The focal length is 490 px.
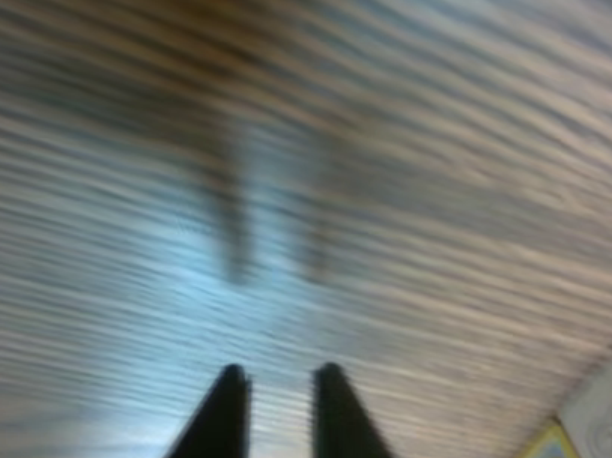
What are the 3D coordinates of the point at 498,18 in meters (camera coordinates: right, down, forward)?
(0.031, -0.034, 0.080)

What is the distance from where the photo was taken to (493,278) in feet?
0.368

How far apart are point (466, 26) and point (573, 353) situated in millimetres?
91

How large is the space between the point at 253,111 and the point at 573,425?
0.395 feet

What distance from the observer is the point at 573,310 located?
120 mm

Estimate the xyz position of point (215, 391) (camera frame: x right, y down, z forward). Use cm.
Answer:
(-1.5, 2.7, 8.0)

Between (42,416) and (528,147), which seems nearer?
(528,147)

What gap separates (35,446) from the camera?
0.135 m

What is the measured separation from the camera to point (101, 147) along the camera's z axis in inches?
3.39

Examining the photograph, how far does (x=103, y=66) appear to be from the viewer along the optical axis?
0.256 ft

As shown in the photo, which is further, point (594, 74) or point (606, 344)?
point (606, 344)

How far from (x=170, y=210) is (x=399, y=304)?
0.056 m

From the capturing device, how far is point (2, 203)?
9.1 centimetres

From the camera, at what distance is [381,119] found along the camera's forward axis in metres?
0.088

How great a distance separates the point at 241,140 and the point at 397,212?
35 mm

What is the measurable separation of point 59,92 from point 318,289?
0.213 ft

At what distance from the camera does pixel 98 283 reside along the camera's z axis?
10.3cm

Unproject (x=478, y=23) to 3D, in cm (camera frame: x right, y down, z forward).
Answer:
(2.8, -3.4, 8.0)

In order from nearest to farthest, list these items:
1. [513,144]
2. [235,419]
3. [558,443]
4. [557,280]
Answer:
[235,419]
[513,144]
[557,280]
[558,443]

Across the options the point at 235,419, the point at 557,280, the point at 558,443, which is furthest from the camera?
the point at 558,443

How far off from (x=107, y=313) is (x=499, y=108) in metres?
0.092

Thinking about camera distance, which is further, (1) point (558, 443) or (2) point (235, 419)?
(1) point (558, 443)

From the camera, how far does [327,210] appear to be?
98 millimetres
